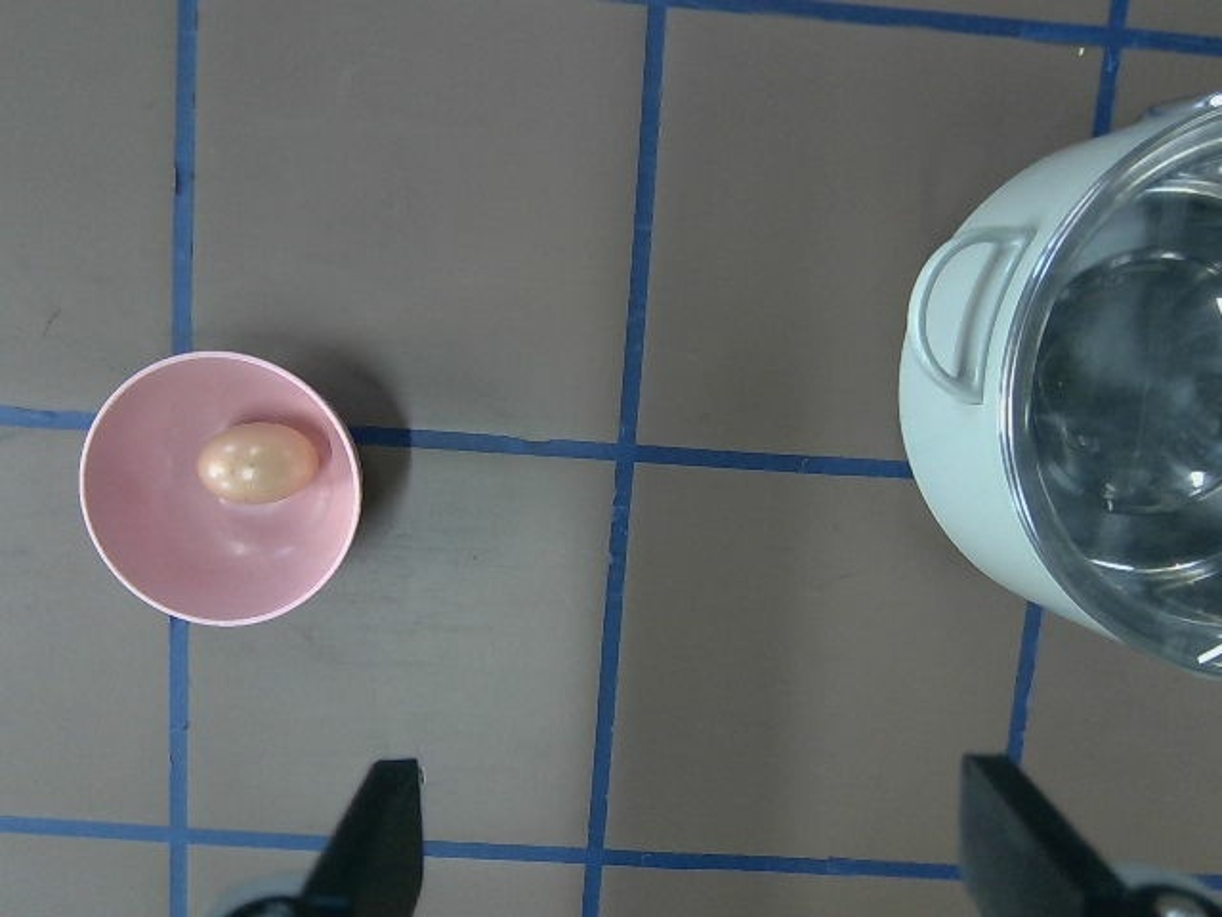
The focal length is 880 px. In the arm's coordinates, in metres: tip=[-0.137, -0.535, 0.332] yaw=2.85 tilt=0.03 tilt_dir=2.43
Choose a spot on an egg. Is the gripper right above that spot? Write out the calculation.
Egg: pixel (256, 463)
Going straight down, the gripper lands at: (624, 495)
Offset right in the image ≈ -0.185 m
Offset up in the image ≈ 0.026 m
Image right, in the arm's axes = (cos(yaw), sin(yaw)) = (cos(2.85), sin(2.85)) = (-0.958, 0.287)
Image up, in the arm's axes = (-sin(yaw), cos(yaw)) = (-0.287, -0.958)
Move = offset right · image right + offset up · image up = -0.185 · (-0.958, 0.287) + 0.026 · (-0.287, -0.958) = (0.170, -0.078) m
New position = tip + move = (-0.137, -0.535) + (0.170, -0.078) = (0.033, -0.613) m
Length of the move = √(0.170² + (-0.078)²) = 0.187 m
Lined up (within 0.02 m)? 0.187 ≥ 0.02, so no
